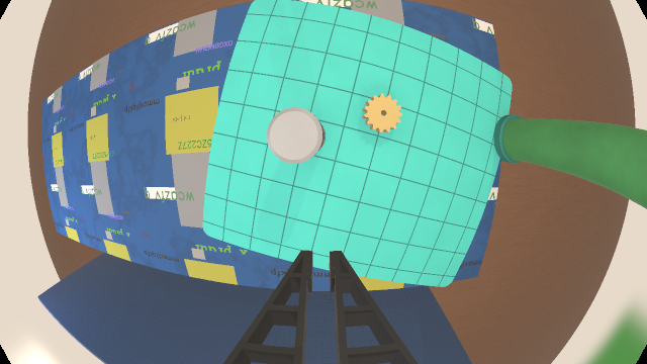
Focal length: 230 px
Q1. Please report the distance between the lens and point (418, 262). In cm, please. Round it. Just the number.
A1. 37

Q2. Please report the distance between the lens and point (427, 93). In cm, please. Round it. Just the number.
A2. 31

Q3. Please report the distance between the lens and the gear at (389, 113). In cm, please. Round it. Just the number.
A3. 30

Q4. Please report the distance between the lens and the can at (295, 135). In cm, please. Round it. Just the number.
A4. 20

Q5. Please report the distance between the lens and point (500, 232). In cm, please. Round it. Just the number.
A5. 112

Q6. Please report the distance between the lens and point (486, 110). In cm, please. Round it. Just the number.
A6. 31

